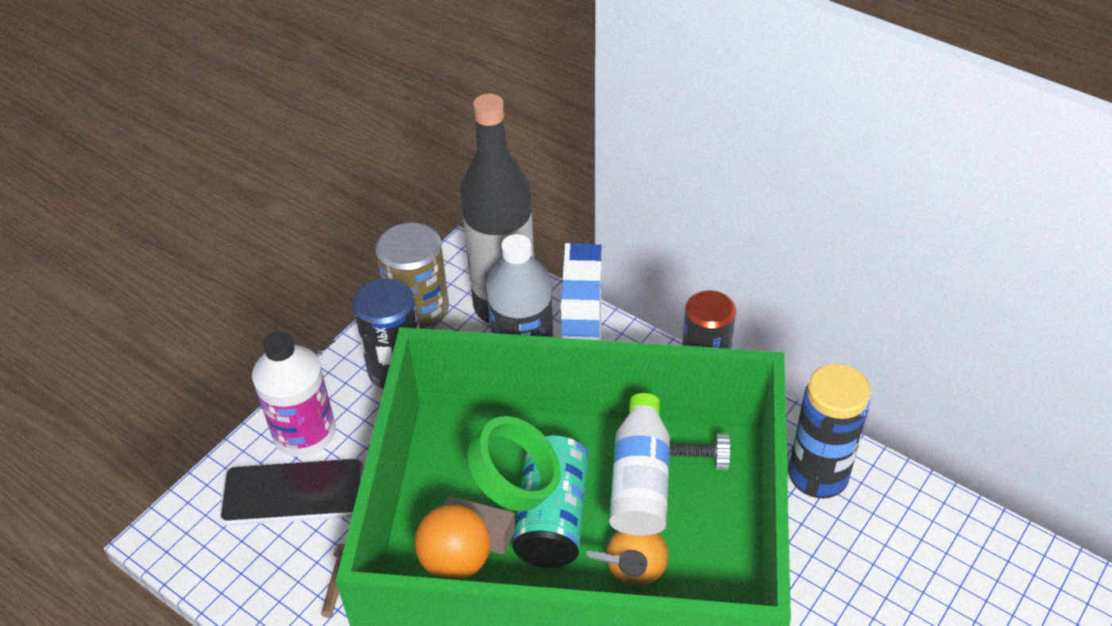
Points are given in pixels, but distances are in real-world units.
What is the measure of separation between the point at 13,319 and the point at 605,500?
178.4 centimetres

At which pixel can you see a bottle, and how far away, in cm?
(640, 469), 115.7 cm

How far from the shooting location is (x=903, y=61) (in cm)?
138.3

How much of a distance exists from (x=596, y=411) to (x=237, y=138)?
189.0 centimetres

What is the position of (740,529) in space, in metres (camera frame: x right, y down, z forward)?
(0.188, 0.221, 1.247)

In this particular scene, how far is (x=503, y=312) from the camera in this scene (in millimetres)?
1300

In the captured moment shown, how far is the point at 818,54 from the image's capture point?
144.9cm

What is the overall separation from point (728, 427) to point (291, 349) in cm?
47.3

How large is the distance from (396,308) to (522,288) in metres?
0.137

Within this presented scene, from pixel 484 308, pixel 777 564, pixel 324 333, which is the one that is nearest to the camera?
pixel 777 564

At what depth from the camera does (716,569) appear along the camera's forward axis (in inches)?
47.92

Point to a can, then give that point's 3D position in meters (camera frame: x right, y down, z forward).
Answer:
[416, 268], at (-0.155, -0.050, 1.361)

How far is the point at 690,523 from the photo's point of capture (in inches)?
49.36

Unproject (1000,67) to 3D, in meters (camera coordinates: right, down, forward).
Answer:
(0.482, -0.266, 1.326)

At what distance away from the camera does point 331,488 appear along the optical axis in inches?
50.63

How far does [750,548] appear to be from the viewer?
48.52 inches

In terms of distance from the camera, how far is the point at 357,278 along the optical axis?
2.640 meters

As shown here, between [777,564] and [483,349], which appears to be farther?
[483,349]

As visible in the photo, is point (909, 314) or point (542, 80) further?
point (542, 80)
